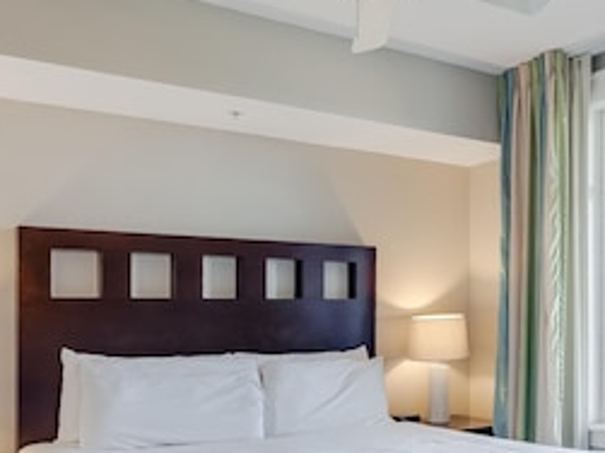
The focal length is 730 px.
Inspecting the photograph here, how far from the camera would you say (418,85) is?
4.35 m

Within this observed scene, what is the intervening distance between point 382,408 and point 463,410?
1.27 m

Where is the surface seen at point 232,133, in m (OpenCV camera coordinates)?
(-0.37, -0.50, 4.31)

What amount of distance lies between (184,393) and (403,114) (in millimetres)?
1997

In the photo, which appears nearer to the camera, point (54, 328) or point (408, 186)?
point (54, 328)

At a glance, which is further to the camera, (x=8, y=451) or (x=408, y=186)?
(x=408, y=186)

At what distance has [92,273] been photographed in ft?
12.6

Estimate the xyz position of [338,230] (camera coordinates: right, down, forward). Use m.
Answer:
(0.24, 0.04, 4.58)

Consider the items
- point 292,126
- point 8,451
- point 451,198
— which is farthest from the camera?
point 451,198

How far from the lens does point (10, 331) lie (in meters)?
3.58

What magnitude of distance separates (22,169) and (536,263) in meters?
2.87

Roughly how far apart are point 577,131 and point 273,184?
180 centimetres

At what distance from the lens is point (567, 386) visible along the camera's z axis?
410cm

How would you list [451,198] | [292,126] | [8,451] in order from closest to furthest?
[8,451] < [292,126] < [451,198]

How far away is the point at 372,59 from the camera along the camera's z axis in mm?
4188

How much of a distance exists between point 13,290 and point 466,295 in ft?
9.51

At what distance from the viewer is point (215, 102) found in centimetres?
382

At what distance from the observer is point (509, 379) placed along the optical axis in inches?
172

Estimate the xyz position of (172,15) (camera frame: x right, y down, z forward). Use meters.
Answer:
(-0.58, -0.95, 3.64)

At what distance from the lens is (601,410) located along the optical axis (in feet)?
13.6

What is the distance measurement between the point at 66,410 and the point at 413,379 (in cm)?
225

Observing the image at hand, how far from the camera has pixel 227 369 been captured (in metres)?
3.60

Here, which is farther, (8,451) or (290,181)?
(290,181)
